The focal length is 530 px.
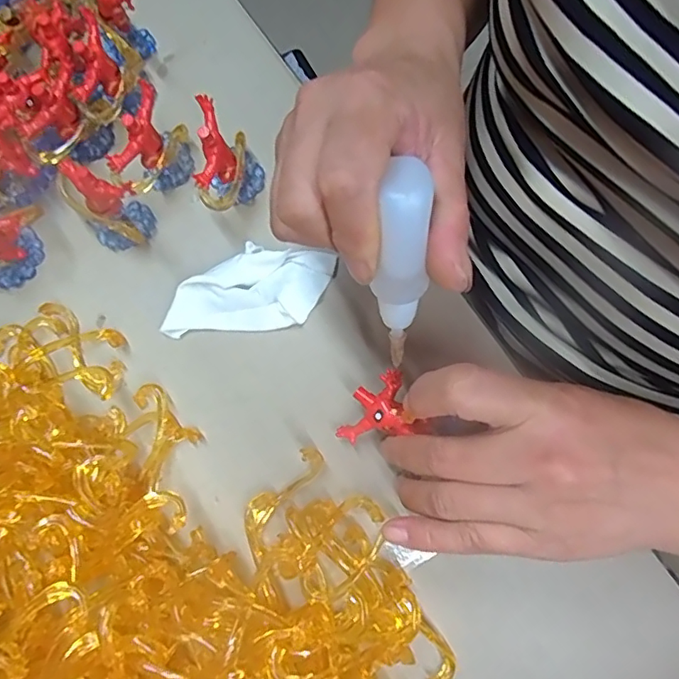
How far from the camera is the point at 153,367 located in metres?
0.300

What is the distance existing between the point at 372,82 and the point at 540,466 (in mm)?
153

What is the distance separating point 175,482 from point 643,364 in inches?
10.36

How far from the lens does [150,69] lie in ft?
1.150

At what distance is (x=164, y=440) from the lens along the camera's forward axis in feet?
0.926

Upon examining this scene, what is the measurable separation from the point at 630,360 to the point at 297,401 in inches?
7.43

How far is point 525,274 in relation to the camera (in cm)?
31.9

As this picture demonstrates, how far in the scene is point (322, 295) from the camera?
0.304 metres

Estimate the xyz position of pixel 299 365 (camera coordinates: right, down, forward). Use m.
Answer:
(-0.022, 0.014, 0.297)

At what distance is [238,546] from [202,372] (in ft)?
0.312

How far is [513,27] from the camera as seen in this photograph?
0.795 ft

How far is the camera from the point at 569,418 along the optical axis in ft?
0.669

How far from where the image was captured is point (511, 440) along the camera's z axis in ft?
0.680

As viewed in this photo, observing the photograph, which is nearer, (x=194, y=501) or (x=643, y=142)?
(x=643, y=142)

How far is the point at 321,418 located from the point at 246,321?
0.069 meters

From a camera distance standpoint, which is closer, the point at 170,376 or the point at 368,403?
the point at 368,403

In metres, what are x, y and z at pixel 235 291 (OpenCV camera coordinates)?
(-0.058, -0.027, 0.299)

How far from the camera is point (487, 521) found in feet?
0.704

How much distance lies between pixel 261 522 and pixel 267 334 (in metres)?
0.100

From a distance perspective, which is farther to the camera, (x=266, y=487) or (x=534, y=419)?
(x=266, y=487)

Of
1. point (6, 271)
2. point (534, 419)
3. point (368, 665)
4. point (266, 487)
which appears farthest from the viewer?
point (6, 271)

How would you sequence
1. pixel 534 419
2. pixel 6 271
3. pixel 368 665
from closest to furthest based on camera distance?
pixel 534 419, pixel 368 665, pixel 6 271

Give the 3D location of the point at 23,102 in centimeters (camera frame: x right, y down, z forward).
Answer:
(-18.0, -13.5, 30.3)
